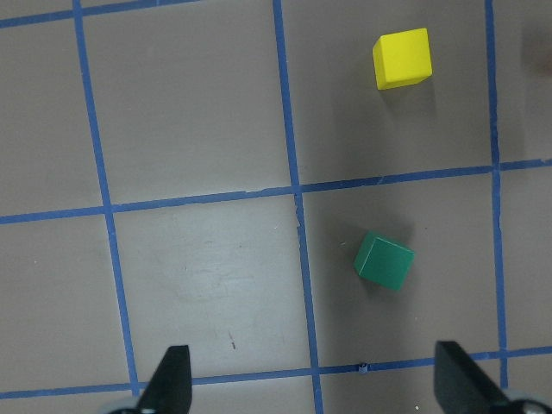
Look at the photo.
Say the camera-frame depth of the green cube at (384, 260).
~44.9 cm.

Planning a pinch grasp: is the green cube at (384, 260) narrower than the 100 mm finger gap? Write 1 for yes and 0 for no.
1

